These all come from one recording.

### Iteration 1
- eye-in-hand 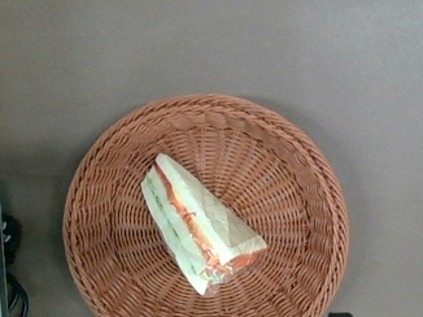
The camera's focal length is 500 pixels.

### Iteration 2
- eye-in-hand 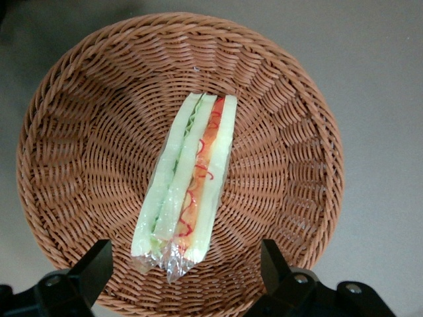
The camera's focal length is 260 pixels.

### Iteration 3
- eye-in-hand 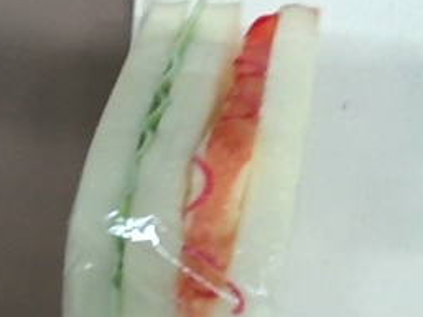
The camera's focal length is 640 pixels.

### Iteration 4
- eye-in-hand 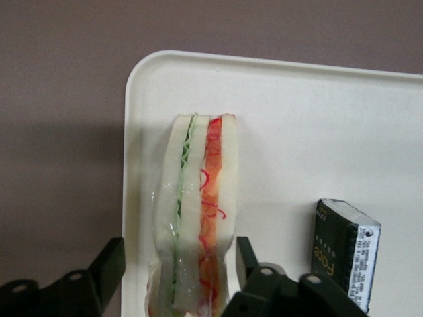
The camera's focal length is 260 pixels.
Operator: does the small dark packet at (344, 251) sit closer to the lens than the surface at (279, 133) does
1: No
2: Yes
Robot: 2
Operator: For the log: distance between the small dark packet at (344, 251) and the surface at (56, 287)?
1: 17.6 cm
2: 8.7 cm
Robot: 1
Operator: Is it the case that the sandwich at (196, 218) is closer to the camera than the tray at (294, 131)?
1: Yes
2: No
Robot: 1
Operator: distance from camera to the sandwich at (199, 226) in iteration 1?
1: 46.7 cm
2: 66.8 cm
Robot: 1
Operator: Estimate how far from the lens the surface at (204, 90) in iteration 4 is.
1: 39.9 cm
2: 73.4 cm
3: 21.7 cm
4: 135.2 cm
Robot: 3
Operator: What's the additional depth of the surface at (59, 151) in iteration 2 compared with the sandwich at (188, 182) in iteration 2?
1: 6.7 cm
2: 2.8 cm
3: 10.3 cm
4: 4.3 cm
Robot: 1
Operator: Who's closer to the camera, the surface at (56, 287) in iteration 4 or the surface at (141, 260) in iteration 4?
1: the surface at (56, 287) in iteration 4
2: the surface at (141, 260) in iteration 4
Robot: 1
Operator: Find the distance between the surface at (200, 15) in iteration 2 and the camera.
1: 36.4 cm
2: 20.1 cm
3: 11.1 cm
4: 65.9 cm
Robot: 2
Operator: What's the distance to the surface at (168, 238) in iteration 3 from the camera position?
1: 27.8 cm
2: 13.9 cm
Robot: 2
